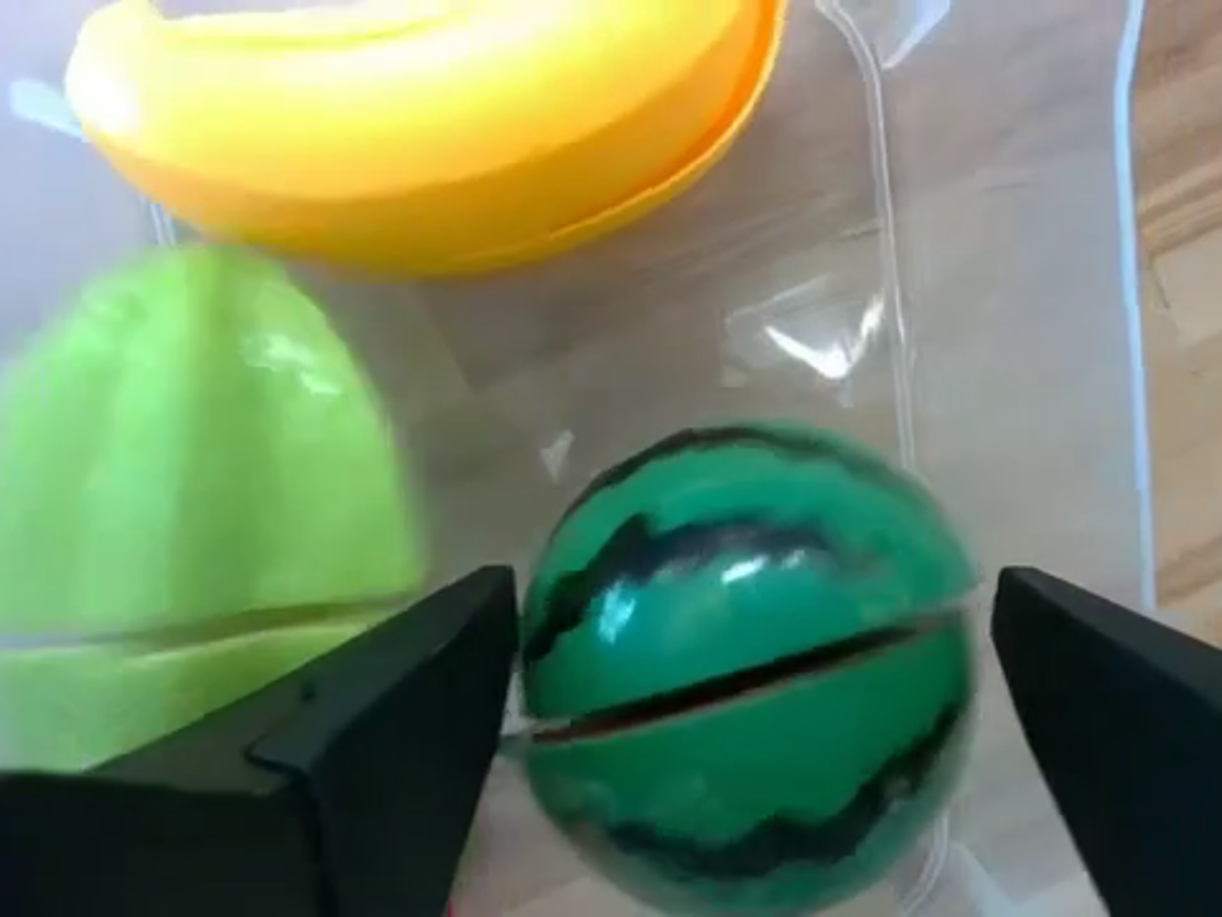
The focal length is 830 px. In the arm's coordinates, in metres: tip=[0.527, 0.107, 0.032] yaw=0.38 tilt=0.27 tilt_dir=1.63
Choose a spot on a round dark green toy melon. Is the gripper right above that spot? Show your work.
Round dark green toy melon: pixel (744, 666)
Where the gripper would land: (775, 610)
Offset right in the picture ≈ -0.008 m
Offset up in the picture ≈ 0.001 m
Picture right, in the arm's axes = (cos(yaw), sin(yaw)) = (cos(0.38), sin(0.38)) = (0.929, 0.371)
Picture up, in the arm's axes = (-sin(yaw), cos(yaw)) = (-0.371, 0.929)
Move = offset right × picture right + offset up × picture up = -0.008 × (0.929, 0.371) + 0.001 × (-0.371, 0.929) = (-0.008, -0.002) m
New position = tip + move = (0.527, 0.107) + (-0.008, -0.002) = (0.519, 0.105) m
Length of the move = √((-0.008)² + (-0.002)²) = 0.008 m
Lined up (within 0.02 m)? 0.008 < 0.02, so yes
